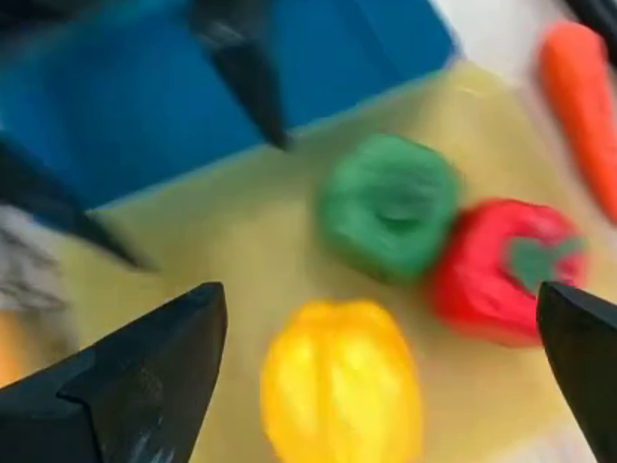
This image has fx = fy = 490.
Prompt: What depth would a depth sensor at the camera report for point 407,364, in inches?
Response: 8.8 inches.

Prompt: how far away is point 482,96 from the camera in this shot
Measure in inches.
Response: 13.4 inches.

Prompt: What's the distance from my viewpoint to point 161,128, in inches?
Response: 13.6 inches.

